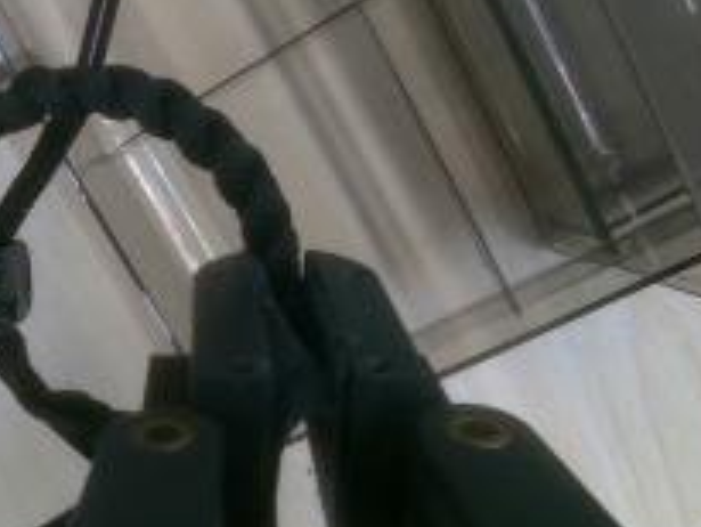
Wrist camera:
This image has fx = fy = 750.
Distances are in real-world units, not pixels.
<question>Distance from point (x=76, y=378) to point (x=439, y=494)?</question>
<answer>About 15.3 cm.</answer>
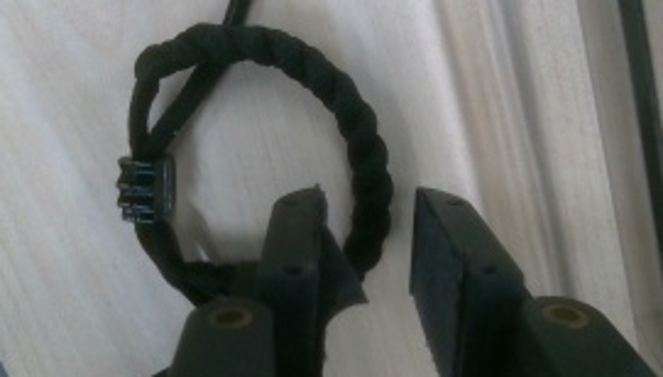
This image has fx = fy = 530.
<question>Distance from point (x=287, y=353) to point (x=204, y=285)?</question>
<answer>About 4.5 cm.</answer>
